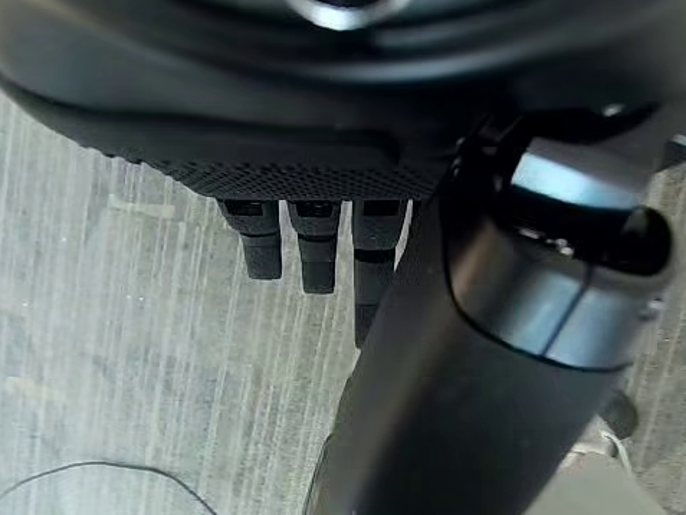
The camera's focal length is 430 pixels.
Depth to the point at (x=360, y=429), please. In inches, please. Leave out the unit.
3.0
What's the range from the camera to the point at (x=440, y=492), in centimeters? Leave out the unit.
7.1
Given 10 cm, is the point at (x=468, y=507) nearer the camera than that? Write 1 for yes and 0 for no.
1
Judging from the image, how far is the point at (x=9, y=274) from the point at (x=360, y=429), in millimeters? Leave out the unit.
974
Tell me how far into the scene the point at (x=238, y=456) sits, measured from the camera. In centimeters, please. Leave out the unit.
68.7
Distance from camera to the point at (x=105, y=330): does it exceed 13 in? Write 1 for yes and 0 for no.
1
